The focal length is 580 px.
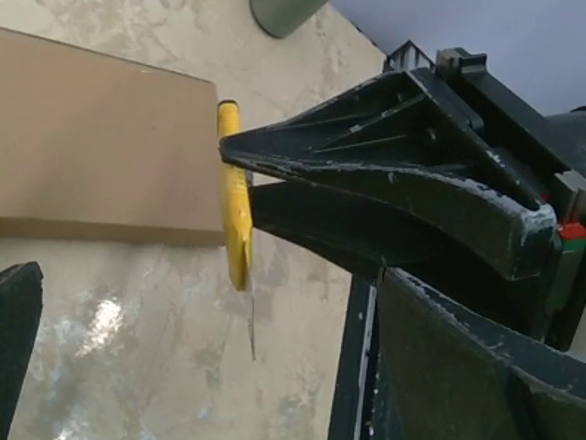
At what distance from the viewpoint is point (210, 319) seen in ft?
1.363

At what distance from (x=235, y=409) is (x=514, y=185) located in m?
0.290

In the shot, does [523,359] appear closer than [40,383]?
Yes

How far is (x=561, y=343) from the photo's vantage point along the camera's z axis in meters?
0.184

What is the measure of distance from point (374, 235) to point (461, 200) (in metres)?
0.051

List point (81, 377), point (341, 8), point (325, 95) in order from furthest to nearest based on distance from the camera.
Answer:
point (341, 8) > point (325, 95) > point (81, 377)

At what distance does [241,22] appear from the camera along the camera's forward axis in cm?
57.4

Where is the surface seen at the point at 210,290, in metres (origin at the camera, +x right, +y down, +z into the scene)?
(-0.062, 0.051, 0.425)

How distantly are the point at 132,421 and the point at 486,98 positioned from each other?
0.274 metres

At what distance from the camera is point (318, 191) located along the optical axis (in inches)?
9.48

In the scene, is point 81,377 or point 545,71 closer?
point 81,377

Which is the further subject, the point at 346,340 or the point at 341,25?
the point at 341,25

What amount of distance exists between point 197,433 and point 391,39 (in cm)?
60.8

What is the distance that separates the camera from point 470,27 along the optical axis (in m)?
0.769

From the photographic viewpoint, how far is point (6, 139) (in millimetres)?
322

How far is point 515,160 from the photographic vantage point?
0.614 feet

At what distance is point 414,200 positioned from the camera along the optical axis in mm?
190

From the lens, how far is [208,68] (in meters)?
0.515

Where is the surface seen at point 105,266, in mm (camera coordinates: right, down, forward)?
(-124, 31, 374)

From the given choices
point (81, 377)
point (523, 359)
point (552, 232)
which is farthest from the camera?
point (81, 377)

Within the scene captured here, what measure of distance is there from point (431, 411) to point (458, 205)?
81mm

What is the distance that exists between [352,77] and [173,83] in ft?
0.989

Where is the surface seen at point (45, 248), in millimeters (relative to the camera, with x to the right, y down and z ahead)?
(-156, 18, 349)
